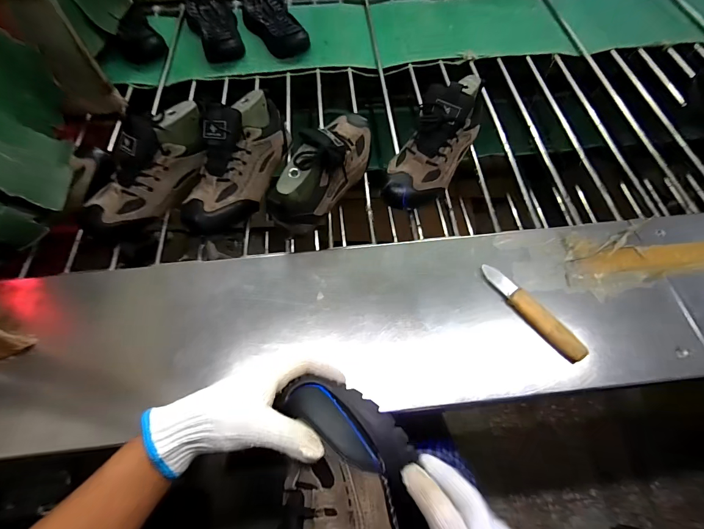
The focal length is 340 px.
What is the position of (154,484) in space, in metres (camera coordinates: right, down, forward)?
(-0.174, 0.194, 0.302)

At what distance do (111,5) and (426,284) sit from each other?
97.4 centimetres

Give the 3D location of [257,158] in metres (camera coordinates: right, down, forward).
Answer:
(-0.157, -0.176, 0.570)

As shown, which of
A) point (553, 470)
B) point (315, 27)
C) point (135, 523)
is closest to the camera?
point (135, 523)

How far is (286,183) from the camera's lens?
483 mm

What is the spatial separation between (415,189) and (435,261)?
0.433 ft

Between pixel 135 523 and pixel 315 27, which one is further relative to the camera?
pixel 315 27

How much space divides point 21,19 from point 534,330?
909 millimetres

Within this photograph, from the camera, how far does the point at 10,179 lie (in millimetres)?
495

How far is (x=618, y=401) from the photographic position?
3.822 ft

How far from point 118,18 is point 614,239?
1.133 m

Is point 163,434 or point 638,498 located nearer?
point 163,434

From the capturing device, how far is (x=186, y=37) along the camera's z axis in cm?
85.0

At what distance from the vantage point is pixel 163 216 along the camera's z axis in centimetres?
58.7

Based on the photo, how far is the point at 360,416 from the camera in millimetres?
325

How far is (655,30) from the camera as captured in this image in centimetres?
85.9

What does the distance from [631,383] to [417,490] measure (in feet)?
1.140

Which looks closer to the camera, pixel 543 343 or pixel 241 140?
pixel 543 343

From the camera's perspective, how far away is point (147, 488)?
0.299 m

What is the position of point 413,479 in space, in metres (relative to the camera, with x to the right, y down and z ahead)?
(0.052, 0.181, 0.289)

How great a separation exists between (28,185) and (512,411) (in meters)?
1.281

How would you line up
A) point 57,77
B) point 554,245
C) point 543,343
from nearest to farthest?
point 543,343
point 554,245
point 57,77

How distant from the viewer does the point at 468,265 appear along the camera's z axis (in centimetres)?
49.9
